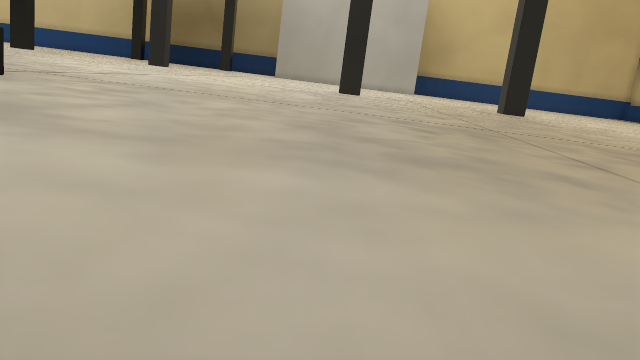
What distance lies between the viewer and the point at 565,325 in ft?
0.318

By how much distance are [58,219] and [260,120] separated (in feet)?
0.958

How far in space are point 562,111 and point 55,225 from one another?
348.0 centimetres

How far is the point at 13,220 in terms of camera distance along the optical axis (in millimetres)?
115

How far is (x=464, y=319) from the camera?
9.4cm

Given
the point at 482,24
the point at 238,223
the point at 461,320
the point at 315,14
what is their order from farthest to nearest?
1. the point at 482,24
2. the point at 315,14
3. the point at 238,223
4. the point at 461,320

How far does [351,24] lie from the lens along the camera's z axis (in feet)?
4.469

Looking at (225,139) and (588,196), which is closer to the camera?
(588,196)

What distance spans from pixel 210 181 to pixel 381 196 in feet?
0.207

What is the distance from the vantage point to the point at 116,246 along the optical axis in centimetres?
10.8

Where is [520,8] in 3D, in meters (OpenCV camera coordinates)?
(0.545, -0.466, 1.359)

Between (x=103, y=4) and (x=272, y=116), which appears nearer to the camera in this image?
(x=272, y=116)

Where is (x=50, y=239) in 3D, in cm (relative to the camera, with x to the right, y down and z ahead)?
(-5.8, 1.3, 10.7)

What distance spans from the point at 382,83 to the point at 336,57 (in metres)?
0.299

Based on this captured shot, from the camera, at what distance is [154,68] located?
154.5 cm

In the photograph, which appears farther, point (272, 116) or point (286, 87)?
point (286, 87)

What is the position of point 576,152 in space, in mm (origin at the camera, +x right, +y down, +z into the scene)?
(247, -26, 481)

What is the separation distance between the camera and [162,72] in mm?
1269

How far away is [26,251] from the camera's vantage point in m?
0.100

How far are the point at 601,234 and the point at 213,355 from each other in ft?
0.495

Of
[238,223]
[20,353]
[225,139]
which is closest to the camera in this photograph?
[20,353]

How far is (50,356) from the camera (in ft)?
0.221

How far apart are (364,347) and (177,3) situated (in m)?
3.444
